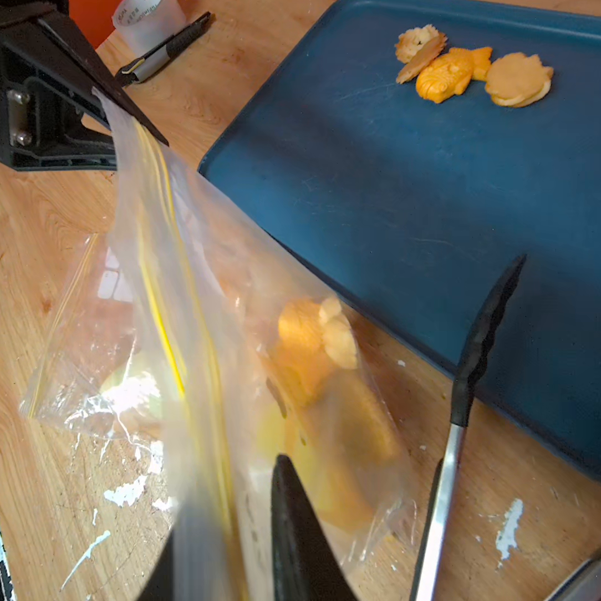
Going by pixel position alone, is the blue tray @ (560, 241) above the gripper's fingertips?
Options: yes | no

yes

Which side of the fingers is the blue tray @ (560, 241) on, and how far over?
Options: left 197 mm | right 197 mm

right 197 mm

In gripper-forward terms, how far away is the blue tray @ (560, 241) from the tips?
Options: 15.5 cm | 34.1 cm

15.5 cm

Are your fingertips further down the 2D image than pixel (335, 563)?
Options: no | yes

no

